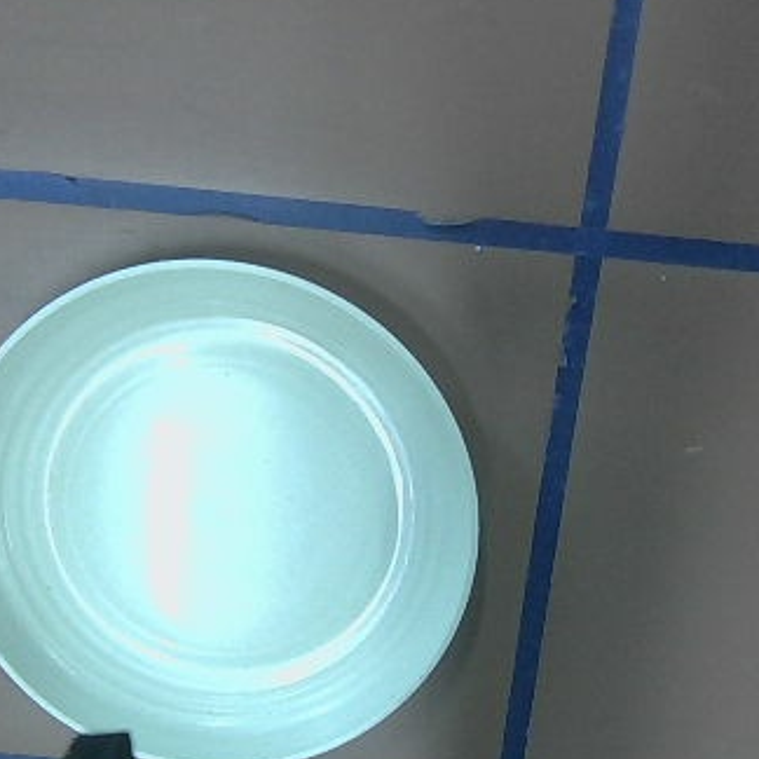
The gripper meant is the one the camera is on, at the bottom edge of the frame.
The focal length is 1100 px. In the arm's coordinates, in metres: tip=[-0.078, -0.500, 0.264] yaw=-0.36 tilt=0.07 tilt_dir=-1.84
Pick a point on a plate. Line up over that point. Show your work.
Plate: at (212, 514)
Spot straight below the gripper: (426, 409)
Error right in the image ≈ -0.082 m
Error up in the image ≈ -0.043 m
Image right, in the arm's axes = (cos(yaw), sin(yaw)) = (cos(-0.36), sin(-0.36)) = (0.936, -0.352)
Image up, in the arm's axes = (-sin(yaw), cos(yaw)) = (0.352, 0.936)
Move = error right × image right + error up × image up = -0.082 × (0.936, -0.352) + (-0.043) × (0.352, 0.936) = (-0.092, -0.011) m
Target = tip + move = (-0.078, -0.500) + (-0.092, -0.011) = (-0.170, -0.511) m
Length of the move = √((-0.092)² + (-0.011)²) = 0.093 m
Lined up already (within 0.02 m)? 0.093 ≥ 0.02, so no
